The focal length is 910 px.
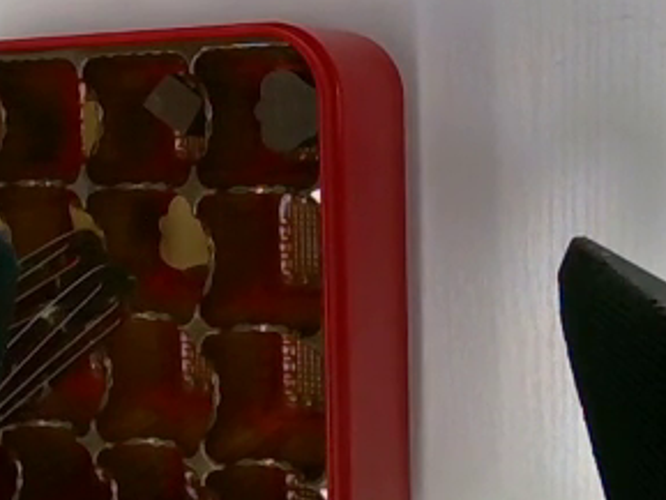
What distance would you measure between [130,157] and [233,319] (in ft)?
0.23

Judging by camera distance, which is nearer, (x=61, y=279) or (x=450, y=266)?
(x=450, y=266)

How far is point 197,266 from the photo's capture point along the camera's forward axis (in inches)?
12.01

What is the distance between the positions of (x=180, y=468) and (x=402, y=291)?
0.10 metres

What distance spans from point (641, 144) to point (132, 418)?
187mm

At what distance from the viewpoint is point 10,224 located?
325 mm

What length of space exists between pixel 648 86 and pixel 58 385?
0.23m

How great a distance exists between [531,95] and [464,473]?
0.12m

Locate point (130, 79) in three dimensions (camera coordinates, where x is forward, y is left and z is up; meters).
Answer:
(0.297, 0.068, 0.057)

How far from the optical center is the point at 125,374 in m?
0.31

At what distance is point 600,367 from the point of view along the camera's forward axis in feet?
0.44

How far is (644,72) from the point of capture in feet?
0.86

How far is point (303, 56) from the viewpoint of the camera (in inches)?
10.37

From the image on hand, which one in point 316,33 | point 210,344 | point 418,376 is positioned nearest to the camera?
point 316,33

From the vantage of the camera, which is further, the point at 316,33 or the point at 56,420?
the point at 56,420

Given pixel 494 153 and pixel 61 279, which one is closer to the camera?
pixel 494 153

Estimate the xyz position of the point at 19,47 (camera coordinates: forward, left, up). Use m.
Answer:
(0.285, 0.102, 0.066)

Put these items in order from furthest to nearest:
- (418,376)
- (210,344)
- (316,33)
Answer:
1. (418,376)
2. (210,344)
3. (316,33)

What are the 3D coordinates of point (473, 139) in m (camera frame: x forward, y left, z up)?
(0.286, -0.044, 0.035)

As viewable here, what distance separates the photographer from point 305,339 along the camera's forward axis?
283 millimetres

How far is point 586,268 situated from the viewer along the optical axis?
13.8 cm

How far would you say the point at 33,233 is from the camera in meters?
0.33

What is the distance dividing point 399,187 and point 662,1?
3.78 inches
